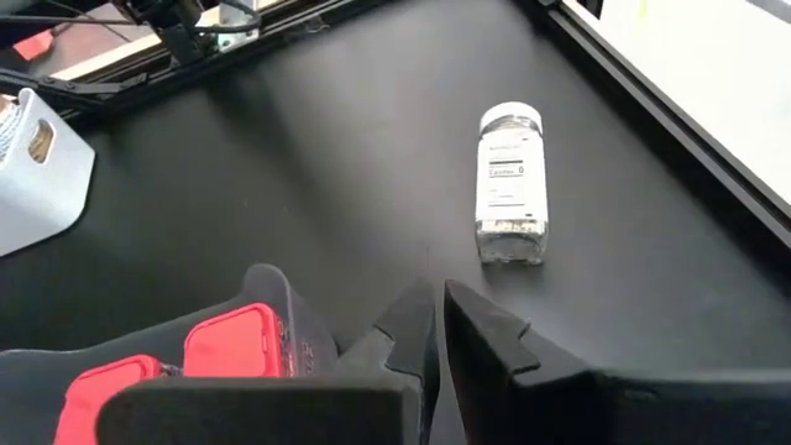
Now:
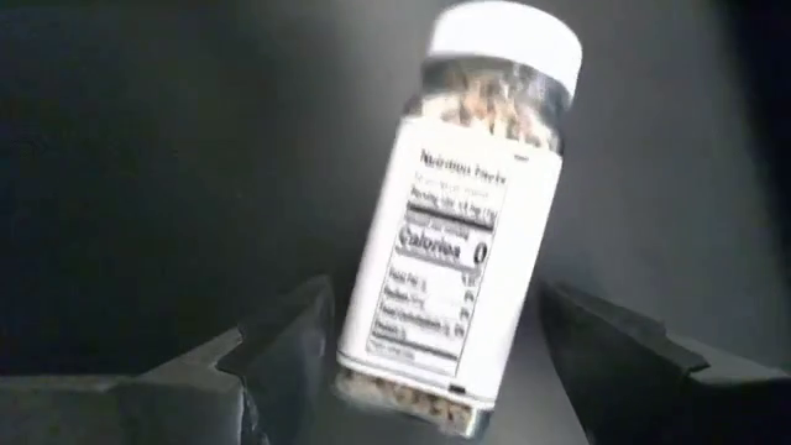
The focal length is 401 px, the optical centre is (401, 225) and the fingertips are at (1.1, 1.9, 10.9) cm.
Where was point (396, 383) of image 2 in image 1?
[502, 220]
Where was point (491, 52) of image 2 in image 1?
[503, 115]
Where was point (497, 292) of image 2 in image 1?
[532, 179]
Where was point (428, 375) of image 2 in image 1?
[514, 213]
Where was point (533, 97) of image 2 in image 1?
[523, 124]
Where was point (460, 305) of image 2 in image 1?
[519, 187]
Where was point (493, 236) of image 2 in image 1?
[523, 163]
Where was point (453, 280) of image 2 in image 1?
[514, 180]
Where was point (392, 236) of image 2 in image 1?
[487, 174]
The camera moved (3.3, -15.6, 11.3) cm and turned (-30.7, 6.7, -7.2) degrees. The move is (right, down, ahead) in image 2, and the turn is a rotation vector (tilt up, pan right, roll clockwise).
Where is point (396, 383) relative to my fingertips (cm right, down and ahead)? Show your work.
Match in image 1: (502, 220)
Lens distortion: small
Corrected for the turn = (502, 220) rotated by (30.7, -6.7, 7.2) degrees = (479, -4)
Shift in y = -4 − 383 = -387 px
Pixels from centre = -4 − 225 = -229 px
Depth = (focal length × move down − pixels from centre × move ahead) / shift = (401 × (-15.6) − (-229) × 11.3) / (-387) = (-6255.6 − (-2587.7)) / (-387) = -3667.9 / (-387) = 9.5 cm
Right of the camera = (x − centre x) × depth / focal length = (396 − 401) × 9.5 / 401 = -0.1 cm
Down from the camera = (y − centre y) × depth / focal length = (383 − 225) × 9.5 / 401 = 3.7 cm
Offset = (right, down, depth) − fingertips = (-0.1, 3.7, 9.5) − (1.1, 1.9, 10.9) = (-1.2, 1.8, -1.4) cm
Between the fingers? maybe
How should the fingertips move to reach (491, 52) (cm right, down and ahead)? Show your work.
Match in image 1: (503, 115)
Lens distortion: small
Corrected for the turn = (503, 115) rotated by (30.7, -6.7, 7.2) degrees = (515, -162)
Shift in y = -162 − 52 = -214 px
Pixels from centre = -162 − 225 = -387 px
Depth = (focal length × move down − pixels from centre × move ahead) / shift = (401 × (-15.6) − (-387) × 11.3) / (-214) = (-6255.6 − (-4373.1)) / (-214) = -1882.5 / (-214) = 8.8 cm
Right of the camera = (x − centre x) × depth / focal length = (491 − 401) × 8.8 / 401 = 2.0 cm
Down from the camera = (y − centre y) × depth / focal length = (52 − 225) × 8.8 / 401 = -3.8 cm
Offset = (right, down, depth) − fingertips = (2.0, -3.8, 8.8) − (1.1, 1.9, 10.9) = (0.9, -5.7, -2.1) cm
Between the fingers? no
